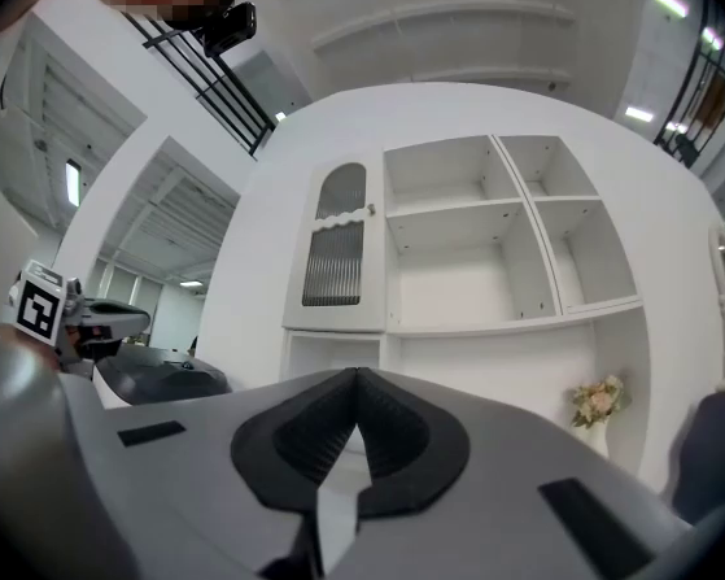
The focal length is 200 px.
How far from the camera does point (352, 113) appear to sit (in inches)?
50.95

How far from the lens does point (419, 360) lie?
2.088ft

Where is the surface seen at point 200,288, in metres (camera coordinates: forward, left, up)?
(4.994, 4.964, -0.063)

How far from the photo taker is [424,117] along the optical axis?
98.1 centimetres

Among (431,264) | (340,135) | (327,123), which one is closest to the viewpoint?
(431,264)

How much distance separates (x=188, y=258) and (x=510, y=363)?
17.139 ft

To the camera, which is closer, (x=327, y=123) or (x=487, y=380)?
(x=487, y=380)

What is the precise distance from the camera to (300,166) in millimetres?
1244

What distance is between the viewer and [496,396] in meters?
0.519

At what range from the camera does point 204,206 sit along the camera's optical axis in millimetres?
1887

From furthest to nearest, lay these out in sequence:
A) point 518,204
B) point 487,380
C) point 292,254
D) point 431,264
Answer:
point 292,254
point 431,264
point 487,380
point 518,204

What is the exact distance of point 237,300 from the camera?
1.037 metres

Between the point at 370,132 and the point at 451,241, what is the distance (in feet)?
3.427

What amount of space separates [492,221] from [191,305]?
7641 mm

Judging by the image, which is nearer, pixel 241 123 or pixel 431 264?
pixel 431 264

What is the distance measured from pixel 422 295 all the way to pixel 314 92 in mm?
4145

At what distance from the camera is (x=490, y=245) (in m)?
0.638

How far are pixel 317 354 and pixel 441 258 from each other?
560 mm

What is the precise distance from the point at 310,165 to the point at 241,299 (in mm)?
1010

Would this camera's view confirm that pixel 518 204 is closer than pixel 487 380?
Yes

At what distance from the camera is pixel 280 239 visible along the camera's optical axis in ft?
3.431

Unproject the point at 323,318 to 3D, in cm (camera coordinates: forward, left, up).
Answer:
(49.5, 9.9, -7.4)

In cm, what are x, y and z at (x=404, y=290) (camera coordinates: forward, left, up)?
(71.7, -15.3, -0.1)
